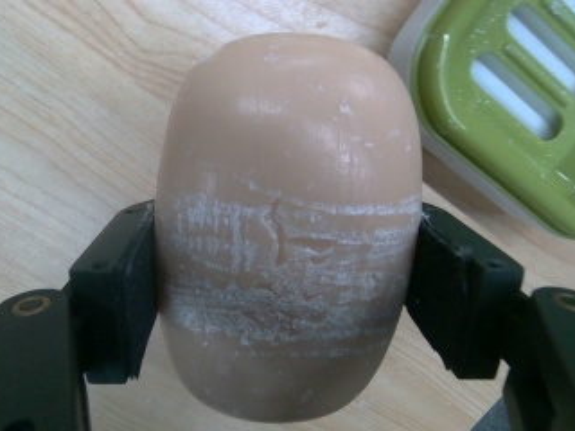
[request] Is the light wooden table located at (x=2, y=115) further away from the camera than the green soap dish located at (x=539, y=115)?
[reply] no
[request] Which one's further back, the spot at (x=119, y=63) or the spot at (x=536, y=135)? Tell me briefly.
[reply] the spot at (x=536, y=135)
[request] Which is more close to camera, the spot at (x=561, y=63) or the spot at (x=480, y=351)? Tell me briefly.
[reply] The spot at (x=480, y=351).
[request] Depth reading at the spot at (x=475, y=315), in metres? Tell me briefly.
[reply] 0.073 m.
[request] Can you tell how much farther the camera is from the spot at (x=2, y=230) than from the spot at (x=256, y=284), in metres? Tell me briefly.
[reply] 0.056 m behind.
